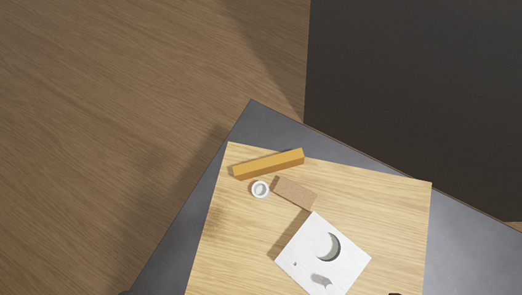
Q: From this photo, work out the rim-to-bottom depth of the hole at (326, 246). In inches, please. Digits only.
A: 1.3
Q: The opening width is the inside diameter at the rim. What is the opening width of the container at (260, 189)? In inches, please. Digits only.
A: 0.9
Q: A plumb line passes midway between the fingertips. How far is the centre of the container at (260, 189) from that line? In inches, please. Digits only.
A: 4.3
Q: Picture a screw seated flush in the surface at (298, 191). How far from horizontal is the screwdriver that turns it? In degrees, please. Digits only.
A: 90
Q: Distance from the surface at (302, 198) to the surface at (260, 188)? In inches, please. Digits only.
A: 3.5
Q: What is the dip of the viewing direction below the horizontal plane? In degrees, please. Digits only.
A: 72
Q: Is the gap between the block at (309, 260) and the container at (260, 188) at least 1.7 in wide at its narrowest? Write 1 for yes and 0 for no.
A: 1
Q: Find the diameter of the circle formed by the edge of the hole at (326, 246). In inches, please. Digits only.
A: 1.9
